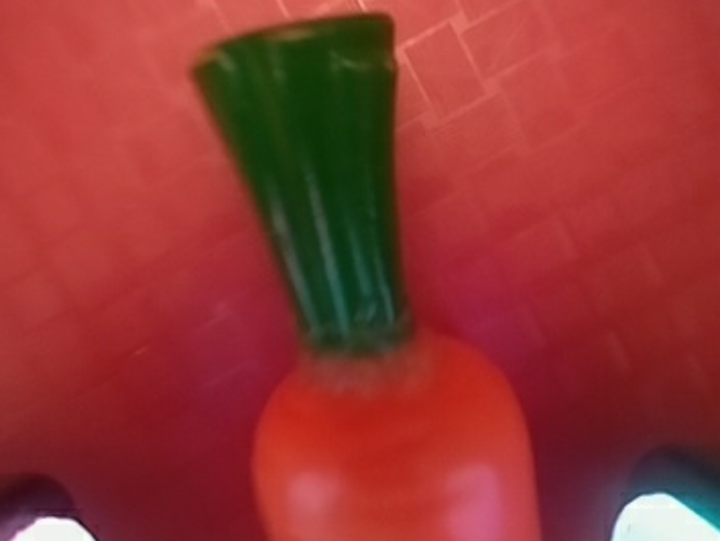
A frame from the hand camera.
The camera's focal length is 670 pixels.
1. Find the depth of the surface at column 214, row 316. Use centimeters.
8 cm
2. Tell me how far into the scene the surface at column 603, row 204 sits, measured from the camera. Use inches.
3 in
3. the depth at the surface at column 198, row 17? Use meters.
0.08 m
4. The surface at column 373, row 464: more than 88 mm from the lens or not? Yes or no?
No
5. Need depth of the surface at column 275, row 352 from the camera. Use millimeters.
85 mm
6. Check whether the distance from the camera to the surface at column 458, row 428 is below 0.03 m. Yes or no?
No
